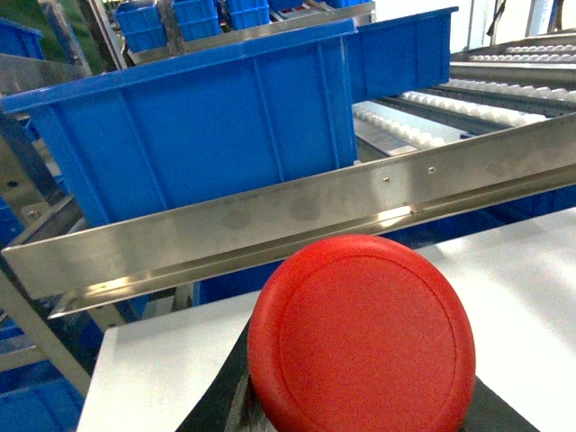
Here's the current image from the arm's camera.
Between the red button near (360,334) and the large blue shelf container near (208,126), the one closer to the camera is the red button.
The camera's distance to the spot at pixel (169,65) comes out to 35 cm.
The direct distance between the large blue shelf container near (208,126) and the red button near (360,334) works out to 36 cm.
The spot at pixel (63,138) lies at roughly 36 cm from the camera.
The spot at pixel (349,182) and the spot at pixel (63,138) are 31 cm apart.
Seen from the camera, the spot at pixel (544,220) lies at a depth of 57 cm.
